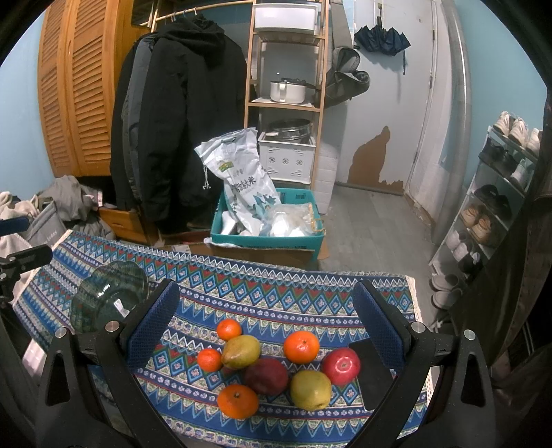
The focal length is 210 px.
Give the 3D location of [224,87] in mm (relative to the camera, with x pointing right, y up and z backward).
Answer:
(-163, 524, -690)

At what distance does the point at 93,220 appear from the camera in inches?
34.21

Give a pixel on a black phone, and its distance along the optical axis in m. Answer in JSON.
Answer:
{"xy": [371, 372], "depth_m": 0.295}

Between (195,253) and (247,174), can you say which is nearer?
(247,174)

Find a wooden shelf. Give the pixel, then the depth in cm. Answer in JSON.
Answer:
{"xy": [284, 105], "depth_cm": 71.3}

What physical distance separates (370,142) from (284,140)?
0.975 m

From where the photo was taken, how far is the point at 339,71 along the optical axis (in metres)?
0.652

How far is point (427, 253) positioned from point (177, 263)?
54.48 inches

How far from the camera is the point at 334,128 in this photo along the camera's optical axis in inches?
39.67

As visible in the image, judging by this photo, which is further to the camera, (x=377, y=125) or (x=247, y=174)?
(x=377, y=125)

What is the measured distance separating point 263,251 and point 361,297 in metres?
0.566

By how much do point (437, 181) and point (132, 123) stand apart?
1.895m

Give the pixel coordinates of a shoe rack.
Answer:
[497, 193]

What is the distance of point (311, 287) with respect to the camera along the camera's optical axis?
1.494ft

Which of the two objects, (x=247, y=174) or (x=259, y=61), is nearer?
(x=247, y=174)

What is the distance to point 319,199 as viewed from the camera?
1.281 metres

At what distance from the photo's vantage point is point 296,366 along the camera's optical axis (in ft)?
1.089

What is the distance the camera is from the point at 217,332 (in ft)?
1.162

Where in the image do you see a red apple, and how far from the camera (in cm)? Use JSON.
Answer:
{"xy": [342, 365], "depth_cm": 28.2}

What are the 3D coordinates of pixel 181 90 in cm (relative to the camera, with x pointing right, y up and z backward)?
(-27.5, 42.9, -55.3)

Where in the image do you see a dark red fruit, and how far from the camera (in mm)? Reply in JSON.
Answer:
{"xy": [266, 376], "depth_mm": 265}

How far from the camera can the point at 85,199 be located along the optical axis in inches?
30.12
